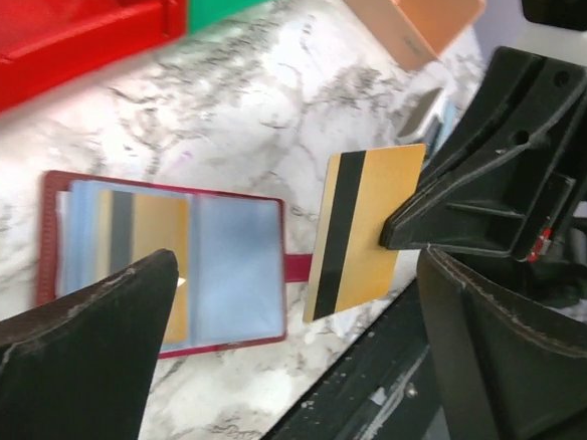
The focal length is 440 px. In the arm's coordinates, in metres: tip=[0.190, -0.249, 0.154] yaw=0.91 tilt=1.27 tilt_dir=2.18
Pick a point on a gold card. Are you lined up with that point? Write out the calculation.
Gold card: pixel (373, 176)
Where the gripper would land, going straight down: (130, 287)
Offset right in the image ≈ 0.040 m
Offset up in the image ≈ 0.040 m
Image right, in the arm's axes = (cos(yaw), sin(yaw)) = (cos(0.91), sin(0.91)) = (0.614, 0.790)
Image up, in the arm's axes = (-sin(yaw), cos(yaw)) = (-0.790, 0.614)
Move = offset right × image right + offset up × image up = 0.040 × (0.614, 0.790) + 0.040 × (-0.790, 0.614) = (-0.007, 0.056) m
Goal = tip + move = (0.190, -0.249) + (-0.007, 0.056) = (0.183, -0.193) m
Length of the move = √((-0.007)² + 0.056²) = 0.056 m
Lined up (within 0.02 m)? 0.056 ≥ 0.02, so no
